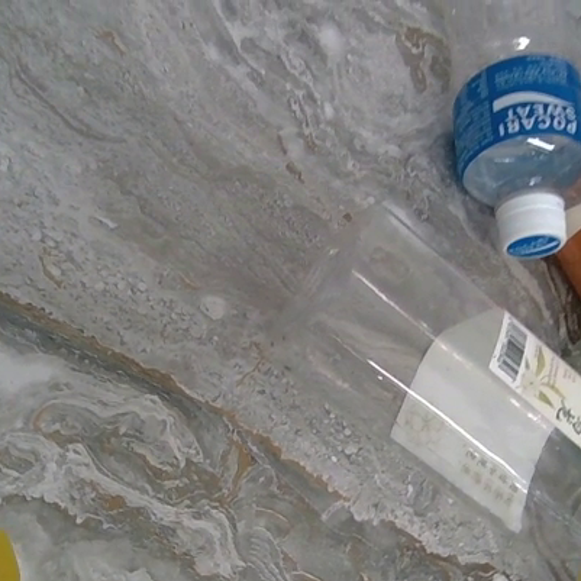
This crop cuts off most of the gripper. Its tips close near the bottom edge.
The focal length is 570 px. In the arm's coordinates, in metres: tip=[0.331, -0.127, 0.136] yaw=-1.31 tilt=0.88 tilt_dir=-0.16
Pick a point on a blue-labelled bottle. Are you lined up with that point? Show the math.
Blue-labelled bottle: pixel (522, 131)
Where the gripper would land if it went straight down: (145, 553)
Offset right in the image ≈ 0.146 m
Offset up in the image ≈ 0.183 m
Image right, in the arm's axes = (cos(yaw), sin(yaw)) = (cos(-1.31), sin(-1.31)) = (0.258, -0.966)
Image up, in the arm's axes = (-sin(yaw), cos(yaw)) = (0.966, 0.258)
Move = offset right × image right + offset up × image up = 0.146 × (0.258, -0.966) + 0.183 × (0.966, 0.258) = (0.214, -0.094) m
Target = tip + move = (0.331, -0.127) + (0.214, -0.094) = (0.545, -0.221) m
Distance to move = √(0.214² + (-0.094)²) = 0.234 m
Lined up (within 0.02 m)? 0.234 ≥ 0.02, so no
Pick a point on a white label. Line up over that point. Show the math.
White label: pixel (522, 362)
Where the gripper would land if it went straight down: (145, 553)
Offset right in the image ≈ 0.131 m
Offset up in the image ≈ 0.069 m
Image right, in the arm's axes = (cos(yaw), sin(yaw)) = (cos(-1.31), sin(-1.31)) = (0.258, -0.966)
Image up, in the arm's axes = (-sin(yaw), cos(yaw)) = (0.966, 0.258)
Move = offset right × image right + offset up × image up = 0.131 × (0.258, -0.966) + 0.069 × (0.966, 0.258) = (0.100, -0.109) m
Target = tip + move = (0.331, -0.127) + (0.100, -0.109) = (0.431, -0.236) m
Distance to move = √(0.100² + (-0.109)²) = 0.148 m
Lined up to begin with (within 0.02 m)? 0.148 ≥ 0.02, so no
